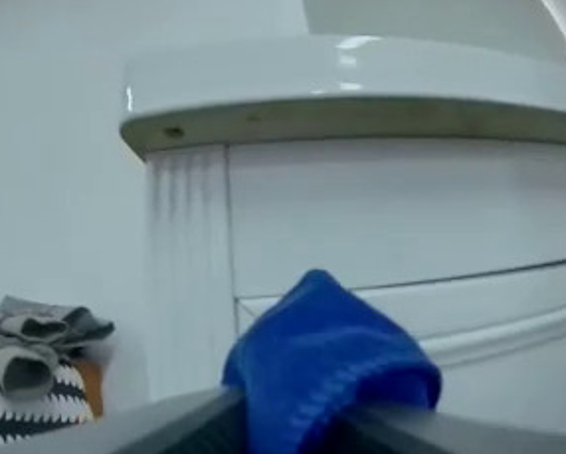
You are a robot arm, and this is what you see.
Depth of the surface at (97, 26) from the viewer? Give it in m. Just the number.
0.822
Okay, the surface at (258, 165) versus the surface at (16, 371): which one's closer to the camera?
surface at (258, 165)
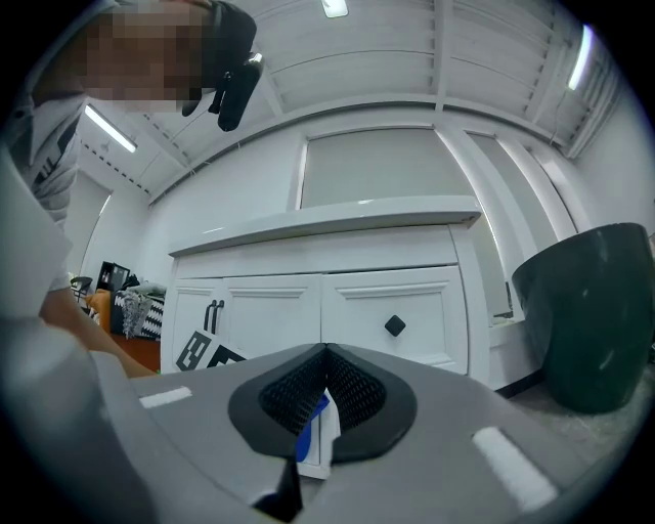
Depth of the surface at (309, 260) from the viewer? Give it in m. Just the number.
0.341
Okay, the surface at (332, 205) versus the surface at (214, 151): which one's closer to the camera?
surface at (332, 205)
